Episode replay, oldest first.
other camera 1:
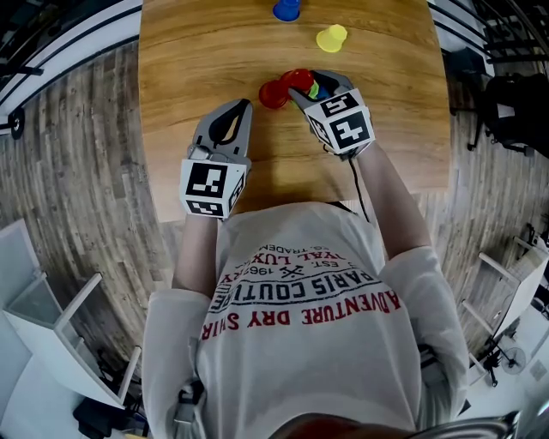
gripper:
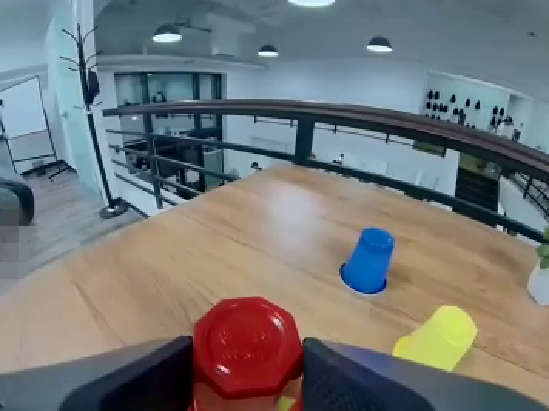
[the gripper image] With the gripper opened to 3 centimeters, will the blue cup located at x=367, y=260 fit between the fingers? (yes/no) no
